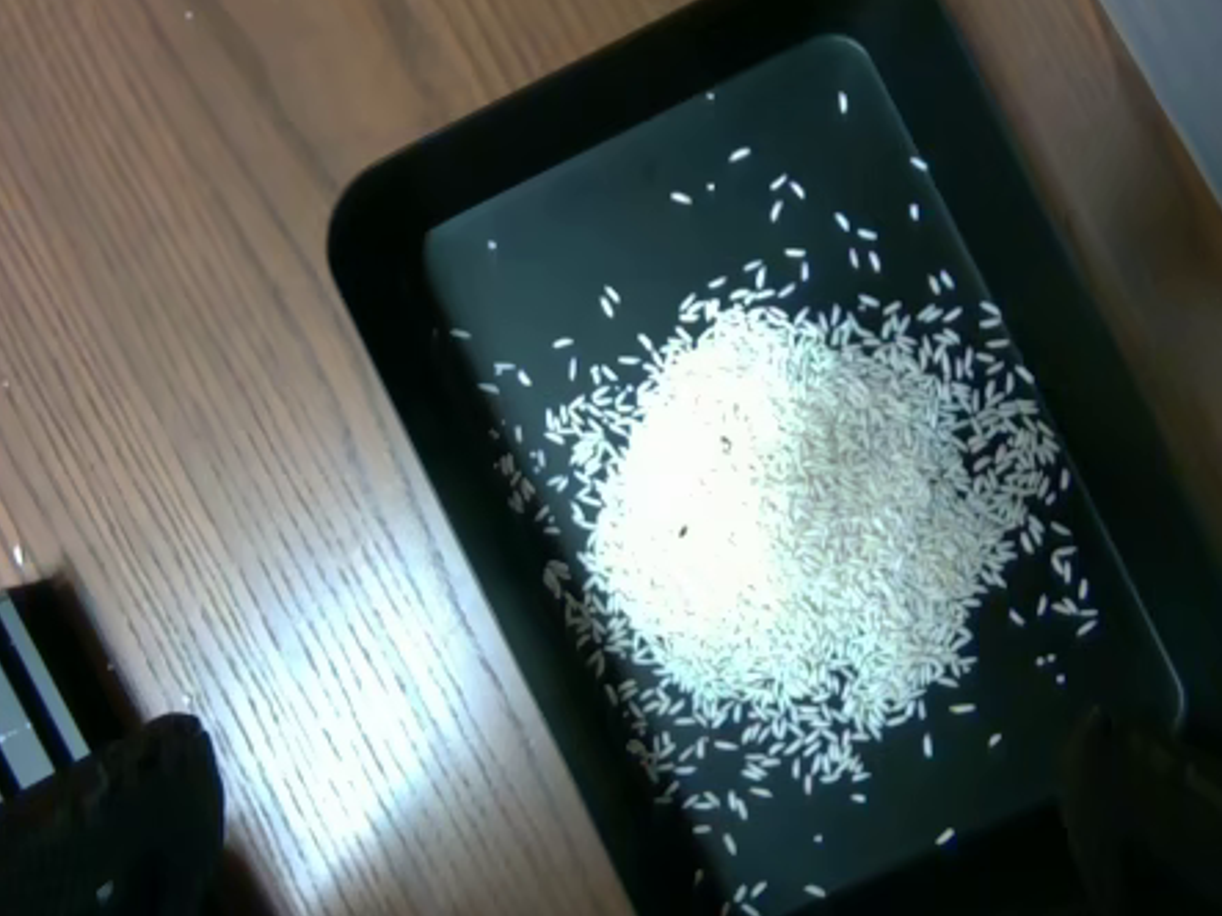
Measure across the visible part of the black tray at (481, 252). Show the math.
Physical size ≈ 19.8 cm
Edge pixels: (511, 647), (1115, 350)
Size in pixels = sqrt((1115 - 511)^2 + (647 - 350)^2) = 673 px
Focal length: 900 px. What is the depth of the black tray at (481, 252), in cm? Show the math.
Distance = focal length * physical size / size in pixels = 900 * 19.8 / 673 = 26.5 cm
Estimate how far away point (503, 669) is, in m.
0.29
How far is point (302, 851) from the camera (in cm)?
29.4
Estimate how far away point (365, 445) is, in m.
0.29
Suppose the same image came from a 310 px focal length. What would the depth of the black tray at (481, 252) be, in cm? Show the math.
Distance = focal length * physical size / size in pixels = 310 * 19.8 / 673 = 9.1 cm
